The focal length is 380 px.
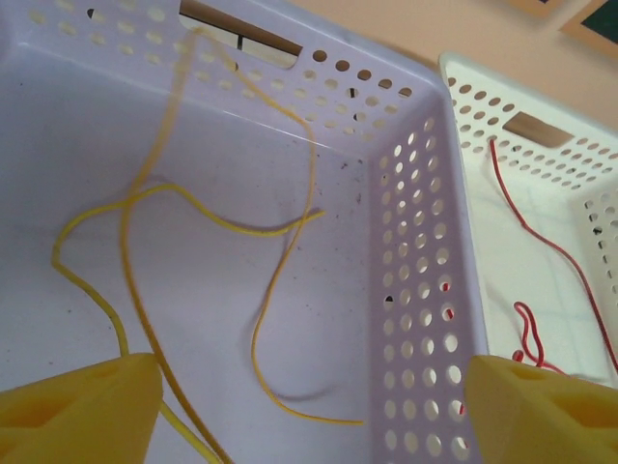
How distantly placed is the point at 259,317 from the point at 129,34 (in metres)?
0.17

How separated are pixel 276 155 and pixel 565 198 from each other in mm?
315

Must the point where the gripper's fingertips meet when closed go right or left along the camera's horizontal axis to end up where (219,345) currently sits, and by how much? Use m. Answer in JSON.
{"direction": "left", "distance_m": 0.047}

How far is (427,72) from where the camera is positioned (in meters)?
0.23

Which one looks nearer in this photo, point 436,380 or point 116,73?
point 436,380

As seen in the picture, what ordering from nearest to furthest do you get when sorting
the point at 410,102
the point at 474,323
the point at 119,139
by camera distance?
the point at 474,323, the point at 119,139, the point at 410,102

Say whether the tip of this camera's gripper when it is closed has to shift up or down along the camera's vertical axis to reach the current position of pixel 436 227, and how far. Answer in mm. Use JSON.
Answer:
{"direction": "up", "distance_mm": 38}

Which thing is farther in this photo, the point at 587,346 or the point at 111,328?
the point at 587,346

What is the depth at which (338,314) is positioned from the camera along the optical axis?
0.771 feet

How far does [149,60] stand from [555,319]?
1.197ft

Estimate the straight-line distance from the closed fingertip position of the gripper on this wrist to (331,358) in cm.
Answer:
13.5

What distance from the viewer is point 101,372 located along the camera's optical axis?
0.08 meters

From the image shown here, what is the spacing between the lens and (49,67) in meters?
0.22

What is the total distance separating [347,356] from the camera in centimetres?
22.7

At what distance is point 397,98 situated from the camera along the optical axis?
244 millimetres

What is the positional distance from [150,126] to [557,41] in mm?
335

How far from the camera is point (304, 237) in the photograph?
0.25 metres

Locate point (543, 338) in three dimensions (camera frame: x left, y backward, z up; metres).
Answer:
(-0.190, -0.305, -0.084)

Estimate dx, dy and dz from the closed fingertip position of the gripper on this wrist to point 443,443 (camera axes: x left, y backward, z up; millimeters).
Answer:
(-60, -75, -59)

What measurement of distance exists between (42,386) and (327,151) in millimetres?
236

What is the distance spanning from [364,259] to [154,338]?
139 millimetres

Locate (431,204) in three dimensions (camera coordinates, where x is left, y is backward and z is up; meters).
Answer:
(-0.071, -0.219, 0.017)

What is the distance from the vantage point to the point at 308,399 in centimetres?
20.8

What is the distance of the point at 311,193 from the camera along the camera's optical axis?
0.26 m

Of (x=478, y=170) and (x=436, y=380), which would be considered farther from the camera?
(x=478, y=170)

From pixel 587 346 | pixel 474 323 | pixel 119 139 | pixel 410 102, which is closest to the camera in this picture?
pixel 474 323

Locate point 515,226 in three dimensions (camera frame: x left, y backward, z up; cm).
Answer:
(-18.9, -34.5, 0.7)
